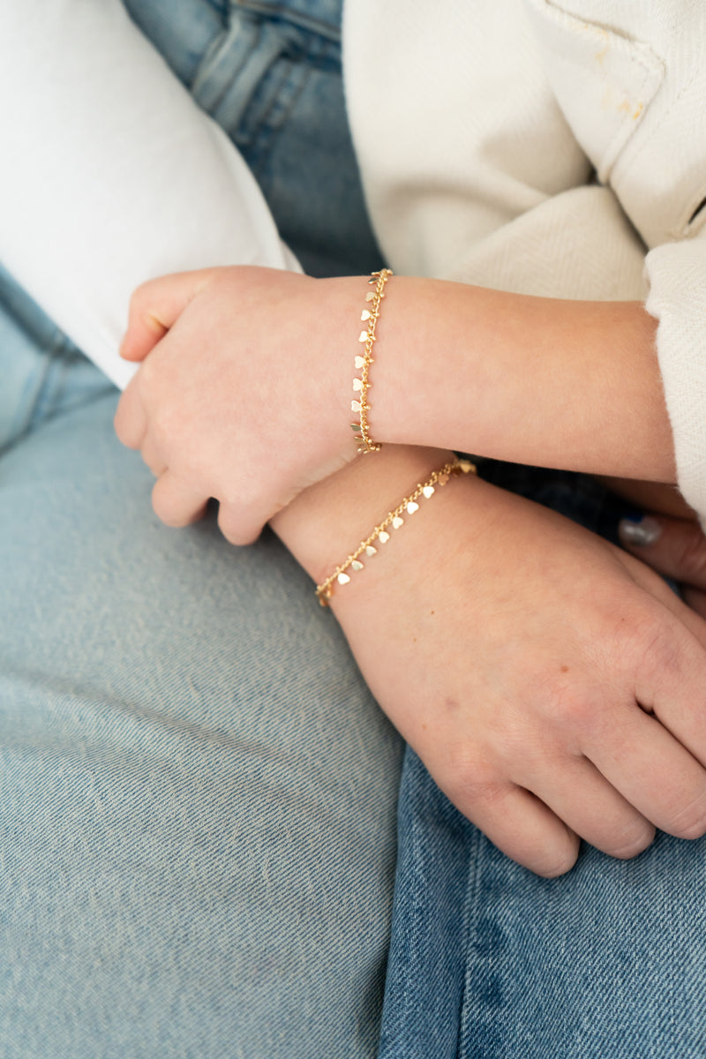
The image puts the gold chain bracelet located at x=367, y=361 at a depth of 0.286m.
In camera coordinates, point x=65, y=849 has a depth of 0.272m.
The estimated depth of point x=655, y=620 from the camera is 0.276m.
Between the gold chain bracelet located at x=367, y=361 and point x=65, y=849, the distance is 0.173m.
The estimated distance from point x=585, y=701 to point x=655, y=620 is 0.032m.
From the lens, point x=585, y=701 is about 0.272m away.
